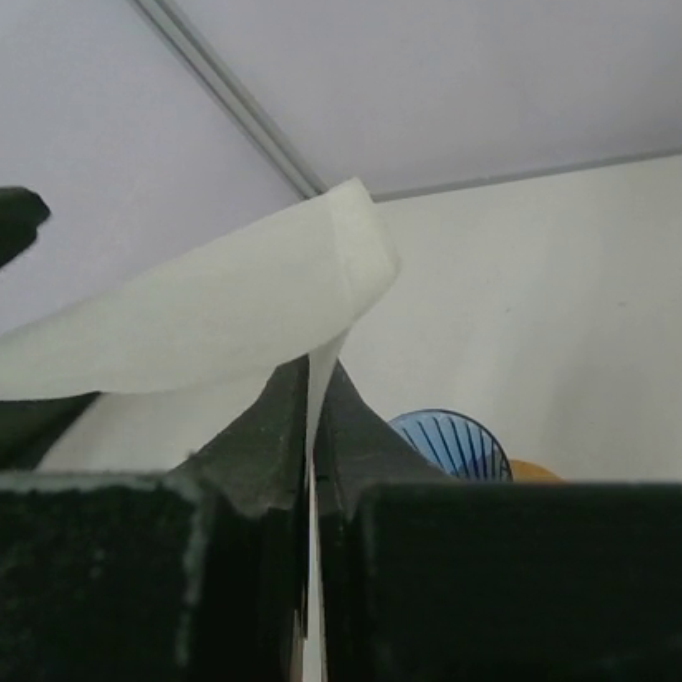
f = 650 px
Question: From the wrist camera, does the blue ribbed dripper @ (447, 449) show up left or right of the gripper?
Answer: right

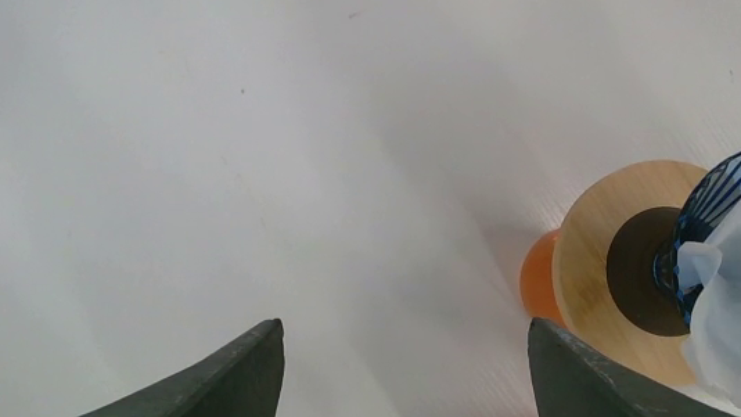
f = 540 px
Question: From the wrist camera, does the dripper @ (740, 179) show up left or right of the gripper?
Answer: right

